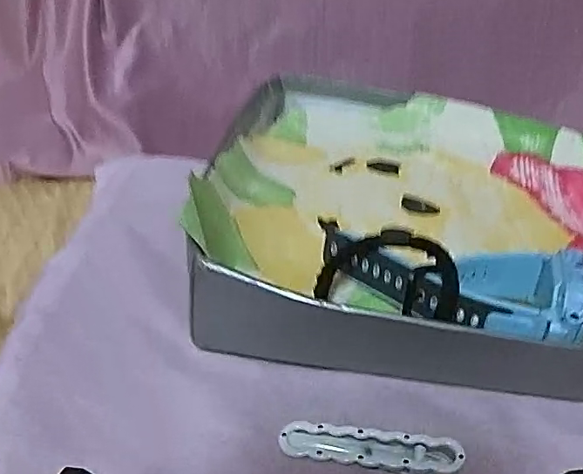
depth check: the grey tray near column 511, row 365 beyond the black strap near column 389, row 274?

nope

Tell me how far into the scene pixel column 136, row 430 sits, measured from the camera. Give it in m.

approximately 0.152 metres

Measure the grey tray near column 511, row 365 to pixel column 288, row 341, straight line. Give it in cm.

approximately 7.8 centimetres

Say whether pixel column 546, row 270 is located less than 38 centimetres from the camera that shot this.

yep

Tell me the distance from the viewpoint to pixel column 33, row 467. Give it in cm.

approximately 13.3 centimetres

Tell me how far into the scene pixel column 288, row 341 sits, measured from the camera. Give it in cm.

approximately 17.7 centimetres

